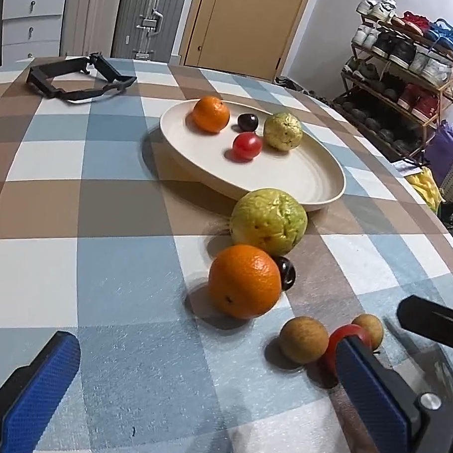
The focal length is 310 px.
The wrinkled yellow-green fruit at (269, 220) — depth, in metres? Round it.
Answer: Roughly 0.22 m from the viewpoint.
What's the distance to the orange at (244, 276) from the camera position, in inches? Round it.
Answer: It's roughly 7 in from the lens.
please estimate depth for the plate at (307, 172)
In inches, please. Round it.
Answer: 15 in or so.
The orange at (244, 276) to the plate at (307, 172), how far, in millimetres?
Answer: Somewhere around 254 mm.
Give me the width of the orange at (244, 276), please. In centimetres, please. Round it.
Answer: Close to 5 cm.
